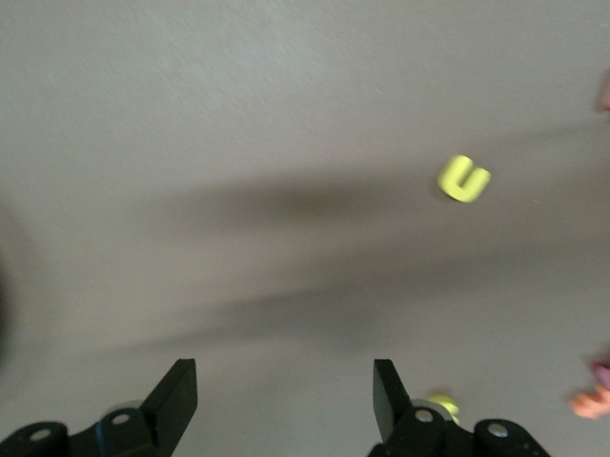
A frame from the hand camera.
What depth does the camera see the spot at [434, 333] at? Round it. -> Its depth is about 26 cm.
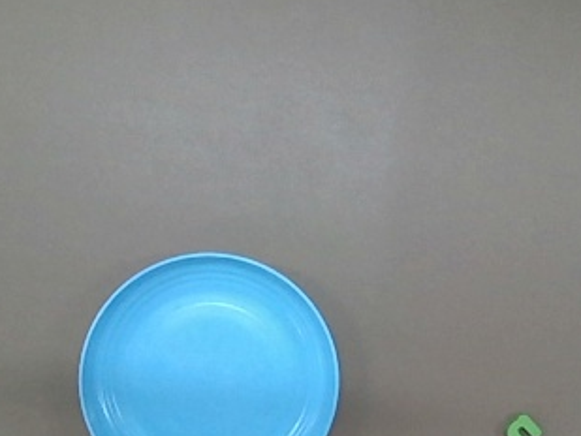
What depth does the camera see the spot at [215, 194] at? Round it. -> Its depth is about 57 cm.
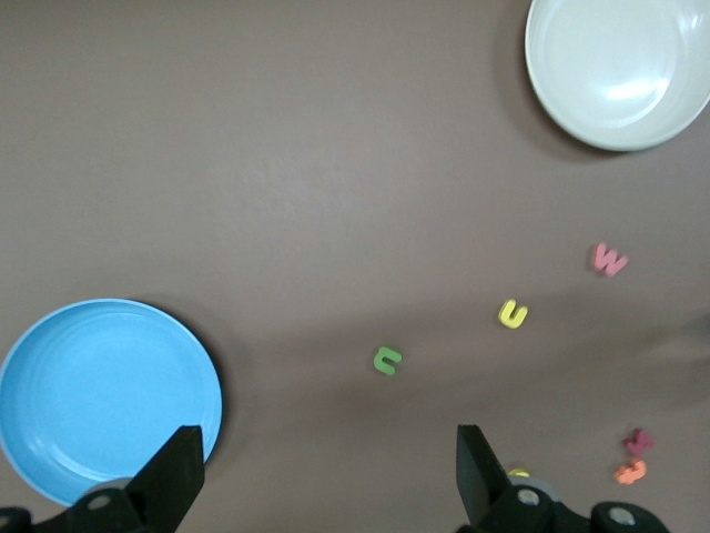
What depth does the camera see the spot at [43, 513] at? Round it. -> Its depth is about 41 cm.
